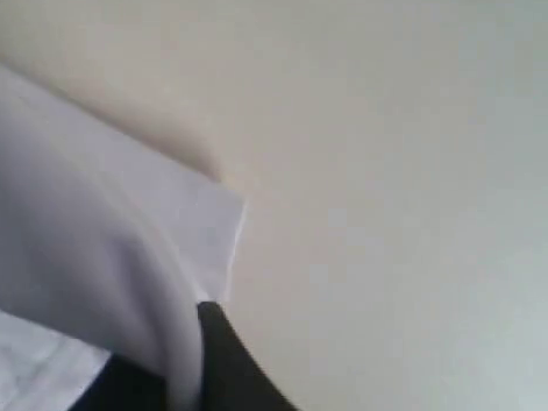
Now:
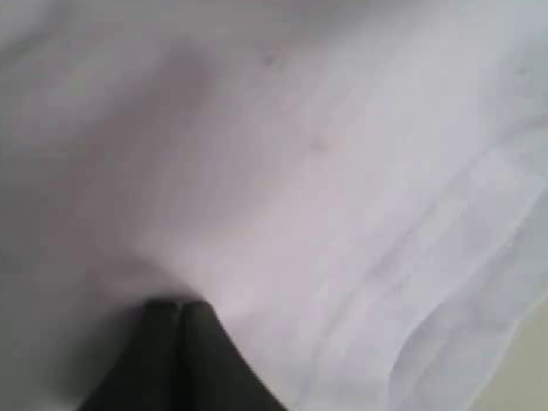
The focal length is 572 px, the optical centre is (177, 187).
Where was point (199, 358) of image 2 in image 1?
on the gripper
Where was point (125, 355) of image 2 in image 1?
on the gripper
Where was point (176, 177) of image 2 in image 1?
out of view
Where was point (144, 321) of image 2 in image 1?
on the gripper
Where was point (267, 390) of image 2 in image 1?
on the gripper
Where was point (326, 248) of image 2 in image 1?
out of view
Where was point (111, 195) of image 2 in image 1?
out of view
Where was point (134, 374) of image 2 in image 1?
on the gripper
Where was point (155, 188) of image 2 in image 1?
out of view
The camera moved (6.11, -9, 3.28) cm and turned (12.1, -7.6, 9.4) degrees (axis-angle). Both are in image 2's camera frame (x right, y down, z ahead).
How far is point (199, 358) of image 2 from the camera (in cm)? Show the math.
Same point in image 1: it moves with the camera, so can't triangulate
Depth by eye: about 9.2 cm
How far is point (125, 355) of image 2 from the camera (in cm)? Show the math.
Same point in image 1: it moves with the camera, so can't triangulate
Depth by eye: about 9.3 cm
